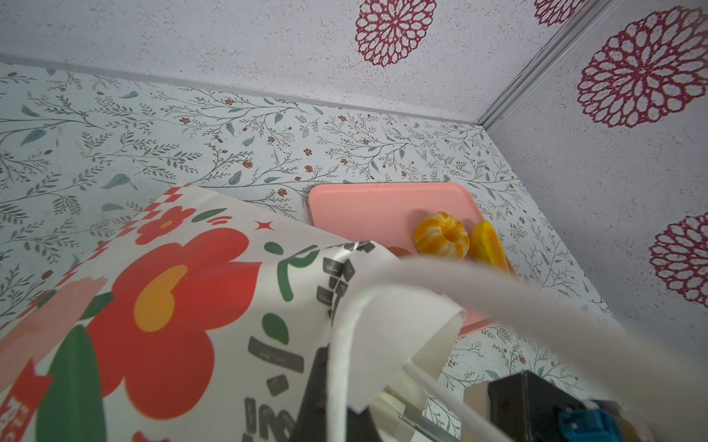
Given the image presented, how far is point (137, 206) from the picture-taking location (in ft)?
1.08

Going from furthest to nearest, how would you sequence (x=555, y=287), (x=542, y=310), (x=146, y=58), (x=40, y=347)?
1. (x=555, y=287)
2. (x=146, y=58)
3. (x=40, y=347)
4. (x=542, y=310)

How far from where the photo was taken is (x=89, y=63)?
427 millimetres

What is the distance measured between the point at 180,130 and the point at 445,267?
461 millimetres

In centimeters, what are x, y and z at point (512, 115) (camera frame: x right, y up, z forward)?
(54.8, 29.7, 75.9)

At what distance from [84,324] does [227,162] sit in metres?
0.30

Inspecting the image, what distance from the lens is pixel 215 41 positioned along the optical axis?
455 mm

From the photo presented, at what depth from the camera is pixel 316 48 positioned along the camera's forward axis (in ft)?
1.68

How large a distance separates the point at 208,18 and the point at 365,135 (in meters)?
0.34

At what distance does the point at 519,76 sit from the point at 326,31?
1.917 feet

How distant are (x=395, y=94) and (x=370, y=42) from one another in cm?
15.8

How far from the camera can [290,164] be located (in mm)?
447

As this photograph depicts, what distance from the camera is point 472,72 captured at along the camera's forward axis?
65.9 centimetres

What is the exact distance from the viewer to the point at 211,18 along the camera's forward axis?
427 millimetres

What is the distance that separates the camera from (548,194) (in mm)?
685

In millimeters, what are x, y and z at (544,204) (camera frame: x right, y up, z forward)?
(593, 37, 695)

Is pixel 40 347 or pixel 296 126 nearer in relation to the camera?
pixel 40 347

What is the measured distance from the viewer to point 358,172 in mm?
494

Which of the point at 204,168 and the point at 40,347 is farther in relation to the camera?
the point at 204,168

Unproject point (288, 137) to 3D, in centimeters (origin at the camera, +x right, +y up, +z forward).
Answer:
(-8.6, 14.6, 47.8)

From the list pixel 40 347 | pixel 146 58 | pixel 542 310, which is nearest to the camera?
pixel 542 310

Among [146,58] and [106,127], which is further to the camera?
[146,58]

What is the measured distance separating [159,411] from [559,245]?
0.79 meters
